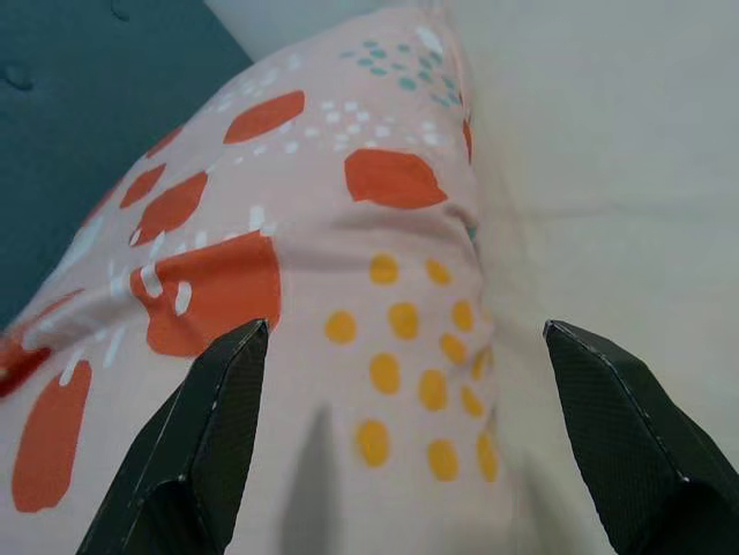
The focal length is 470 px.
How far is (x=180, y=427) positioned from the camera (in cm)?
7.4

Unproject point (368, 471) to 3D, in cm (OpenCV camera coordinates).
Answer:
(-0.1, 7.2, 17.0)

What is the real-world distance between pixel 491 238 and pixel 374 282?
15.8 cm

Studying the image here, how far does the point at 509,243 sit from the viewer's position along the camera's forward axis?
33.0 centimetres

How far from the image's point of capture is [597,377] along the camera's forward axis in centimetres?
8.8

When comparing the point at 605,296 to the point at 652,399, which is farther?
the point at 605,296

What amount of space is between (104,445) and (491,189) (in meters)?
0.32

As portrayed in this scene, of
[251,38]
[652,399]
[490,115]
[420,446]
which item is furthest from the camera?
[251,38]

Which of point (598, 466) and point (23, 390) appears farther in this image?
point (23, 390)

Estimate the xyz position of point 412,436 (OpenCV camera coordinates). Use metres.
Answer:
(0.017, 0.064, 0.183)

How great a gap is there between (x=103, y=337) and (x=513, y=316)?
220 millimetres

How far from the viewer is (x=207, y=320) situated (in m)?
0.20

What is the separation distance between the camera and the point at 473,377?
22.3cm

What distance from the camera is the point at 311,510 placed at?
159 millimetres

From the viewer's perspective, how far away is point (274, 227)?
0.21 m

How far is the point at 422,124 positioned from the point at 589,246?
0.13 metres

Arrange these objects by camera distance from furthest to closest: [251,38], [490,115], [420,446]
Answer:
[251,38]
[490,115]
[420,446]

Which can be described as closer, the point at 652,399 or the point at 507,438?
the point at 652,399

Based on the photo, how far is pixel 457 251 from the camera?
256 mm

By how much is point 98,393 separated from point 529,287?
0.775 ft

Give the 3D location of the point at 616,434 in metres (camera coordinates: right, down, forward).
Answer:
(0.043, 0.028, 0.081)

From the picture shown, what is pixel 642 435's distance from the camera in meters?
0.07
